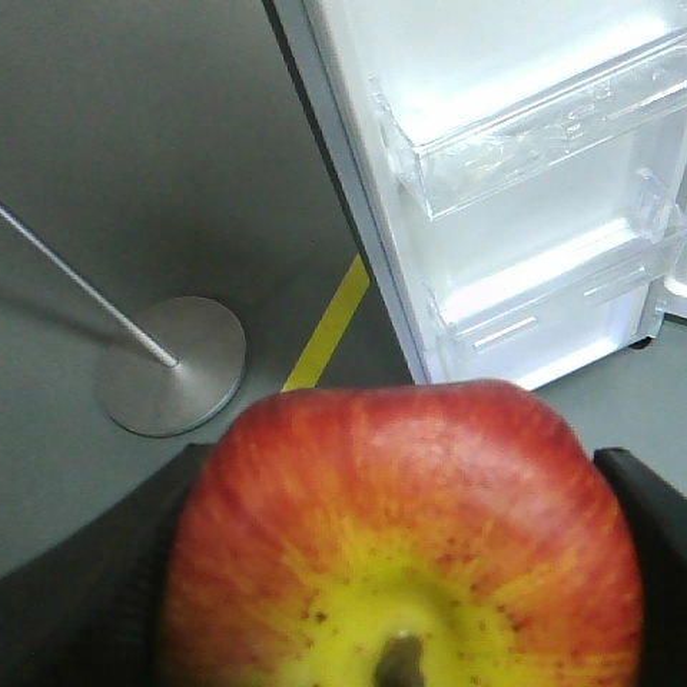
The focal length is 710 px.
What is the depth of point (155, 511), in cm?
9.1
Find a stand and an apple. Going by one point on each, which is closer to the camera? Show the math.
Stand: pixel (173, 365), depth: about 129.8 cm
Apple: pixel (401, 531), depth: about 8.8 cm
Comparison: 8.8 < 129.8
Closer to the camera: apple
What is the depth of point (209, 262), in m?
1.448
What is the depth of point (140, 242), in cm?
150.5
